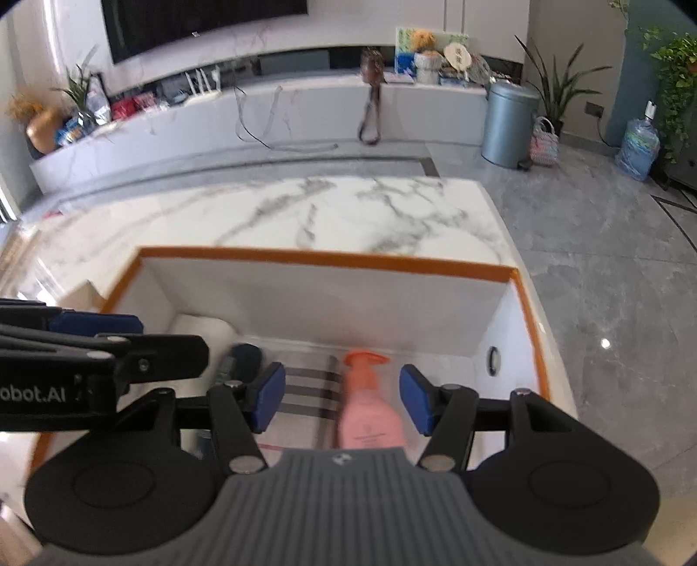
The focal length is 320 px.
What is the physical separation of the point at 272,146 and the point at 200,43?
811mm

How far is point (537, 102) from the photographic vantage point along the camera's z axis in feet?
3.580

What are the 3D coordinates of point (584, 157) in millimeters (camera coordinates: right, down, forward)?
(1532, -862, 1523)

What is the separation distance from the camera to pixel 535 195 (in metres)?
1.202

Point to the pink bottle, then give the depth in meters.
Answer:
(368, 413), 0.213 meters

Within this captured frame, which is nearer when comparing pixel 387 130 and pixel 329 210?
pixel 329 210

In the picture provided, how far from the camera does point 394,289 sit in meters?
0.224

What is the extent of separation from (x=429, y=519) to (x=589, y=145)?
2496 mm

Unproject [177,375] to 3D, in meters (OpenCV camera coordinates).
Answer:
(-0.065, 0.032, 0.114)

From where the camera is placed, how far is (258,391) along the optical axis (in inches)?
3.81

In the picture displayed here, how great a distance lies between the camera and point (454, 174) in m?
1.305

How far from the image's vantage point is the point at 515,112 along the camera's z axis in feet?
3.761

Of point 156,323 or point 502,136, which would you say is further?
point 502,136

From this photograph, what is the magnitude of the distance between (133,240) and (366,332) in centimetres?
40.2

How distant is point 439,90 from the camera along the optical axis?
1314 millimetres

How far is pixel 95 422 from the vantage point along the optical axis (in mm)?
61

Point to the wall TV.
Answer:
[204, 22]

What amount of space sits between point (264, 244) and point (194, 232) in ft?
0.394

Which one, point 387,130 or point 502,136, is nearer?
point 502,136
